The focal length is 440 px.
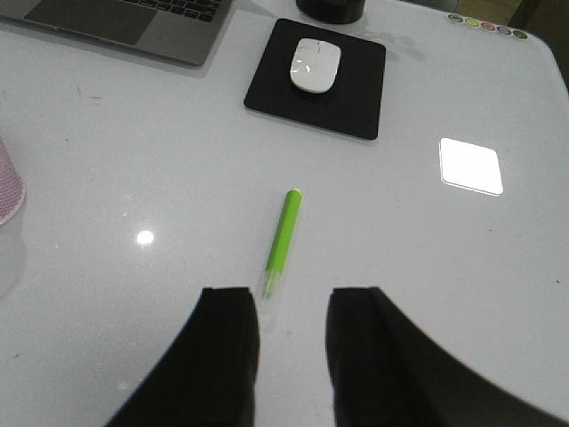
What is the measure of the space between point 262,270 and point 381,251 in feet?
0.39

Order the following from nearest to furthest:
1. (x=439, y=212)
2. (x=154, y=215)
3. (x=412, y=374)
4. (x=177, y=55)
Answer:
1. (x=412, y=374)
2. (x=154, y=215)
3. (x=439, y=212)
4. (x=177, y=55)

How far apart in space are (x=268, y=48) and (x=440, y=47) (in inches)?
10.67

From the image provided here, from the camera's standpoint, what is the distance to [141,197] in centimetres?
41.7

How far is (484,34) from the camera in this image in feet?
2.34

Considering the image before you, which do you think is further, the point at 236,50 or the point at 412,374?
the point at 236,50

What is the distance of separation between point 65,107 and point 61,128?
0.105 feet

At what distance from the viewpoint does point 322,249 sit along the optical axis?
415 millimetres

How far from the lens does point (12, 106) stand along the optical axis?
1.502 feet

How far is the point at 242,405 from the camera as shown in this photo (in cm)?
7.3

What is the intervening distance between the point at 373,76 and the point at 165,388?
57.3 cm

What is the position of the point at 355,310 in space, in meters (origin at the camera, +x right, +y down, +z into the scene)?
(0.017, 0.025, 0.102)

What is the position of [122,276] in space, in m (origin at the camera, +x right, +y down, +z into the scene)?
(-0.133, 0.061, 0.366)

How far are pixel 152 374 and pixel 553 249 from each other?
49.1 cm

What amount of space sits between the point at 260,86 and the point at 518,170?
327 mm

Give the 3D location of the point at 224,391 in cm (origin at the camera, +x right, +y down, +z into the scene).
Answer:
(-1.0, 3.1, 7.3)

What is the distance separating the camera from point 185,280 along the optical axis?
373 millimetres

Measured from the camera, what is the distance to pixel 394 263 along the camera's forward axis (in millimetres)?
418

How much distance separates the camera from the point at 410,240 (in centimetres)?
43.8

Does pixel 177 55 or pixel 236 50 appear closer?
pixel 177 55

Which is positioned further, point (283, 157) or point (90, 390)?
point (283, 157)

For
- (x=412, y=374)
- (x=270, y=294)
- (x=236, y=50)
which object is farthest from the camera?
(x=236, y=50)

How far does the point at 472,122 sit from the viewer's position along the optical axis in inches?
22.48
